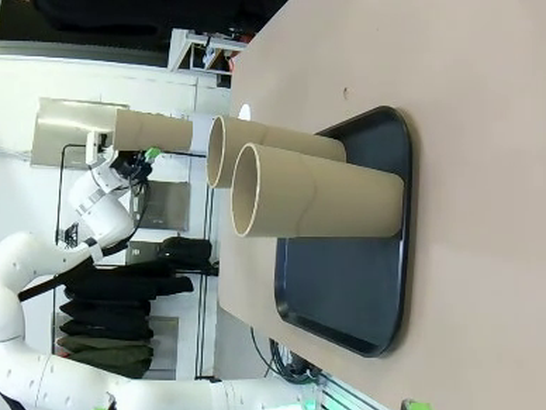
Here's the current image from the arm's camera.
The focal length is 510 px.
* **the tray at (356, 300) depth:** 22.3 inches.
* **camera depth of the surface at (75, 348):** 142.4 inches.
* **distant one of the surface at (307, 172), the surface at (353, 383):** The surface at (353, 383).
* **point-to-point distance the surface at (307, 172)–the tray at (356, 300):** 7.5 inches.
